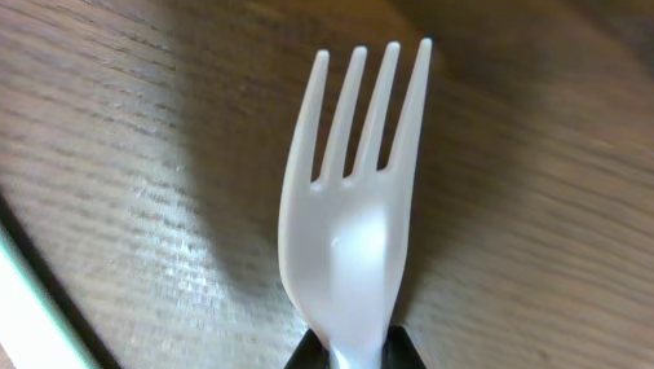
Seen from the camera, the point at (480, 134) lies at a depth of 7.7 centimeters.
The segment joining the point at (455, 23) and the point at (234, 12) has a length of 3.6 centimeters.
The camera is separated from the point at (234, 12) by 7.0 centimeters.
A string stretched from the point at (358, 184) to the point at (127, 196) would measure 4.6 centimeters.
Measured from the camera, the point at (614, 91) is 7.3 centimeters away.
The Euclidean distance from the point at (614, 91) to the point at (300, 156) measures 5.8 centimeters.
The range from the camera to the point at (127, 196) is 8.5 centimeters.
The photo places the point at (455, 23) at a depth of 6.9 centimeters.
